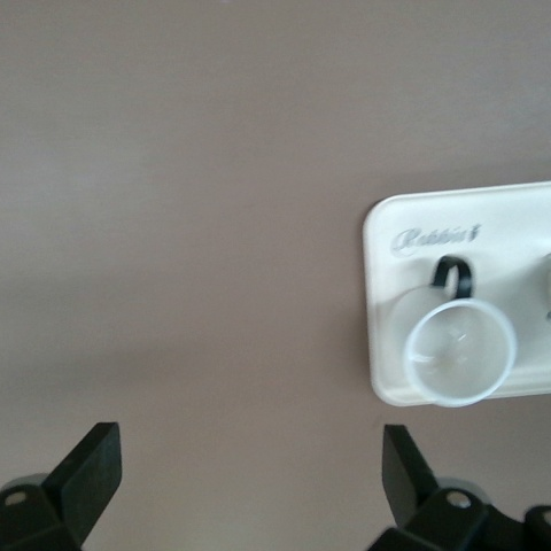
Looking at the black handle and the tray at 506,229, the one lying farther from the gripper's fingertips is the tray.
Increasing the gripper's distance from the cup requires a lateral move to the left.
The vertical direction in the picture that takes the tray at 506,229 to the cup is down.
